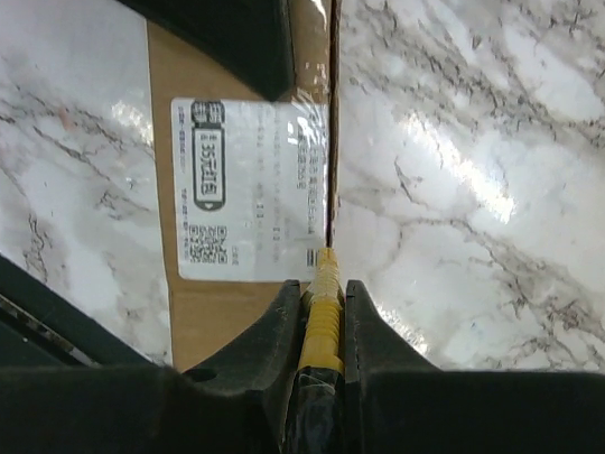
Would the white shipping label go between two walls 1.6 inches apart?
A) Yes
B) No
B) No
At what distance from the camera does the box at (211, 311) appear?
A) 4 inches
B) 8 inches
B) 8 inches
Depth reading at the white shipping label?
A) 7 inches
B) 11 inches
A) 7 inches
